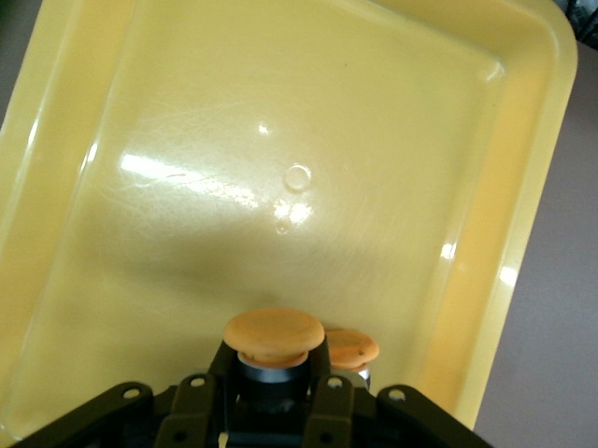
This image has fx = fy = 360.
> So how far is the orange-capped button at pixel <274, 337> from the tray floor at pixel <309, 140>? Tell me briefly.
Roughly 4.6 inches in a straight line.
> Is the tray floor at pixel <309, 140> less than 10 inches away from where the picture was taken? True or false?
True
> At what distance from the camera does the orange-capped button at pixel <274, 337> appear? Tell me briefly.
Maybe 5.2 inches.
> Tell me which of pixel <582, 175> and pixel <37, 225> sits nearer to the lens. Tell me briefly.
The nearer one is pixel <37, 225>.
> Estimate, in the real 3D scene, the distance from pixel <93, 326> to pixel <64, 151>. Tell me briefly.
approx 3.5 inches
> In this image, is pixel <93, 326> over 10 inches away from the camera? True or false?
False
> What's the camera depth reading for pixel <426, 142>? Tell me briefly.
8.6 inches, roughly.
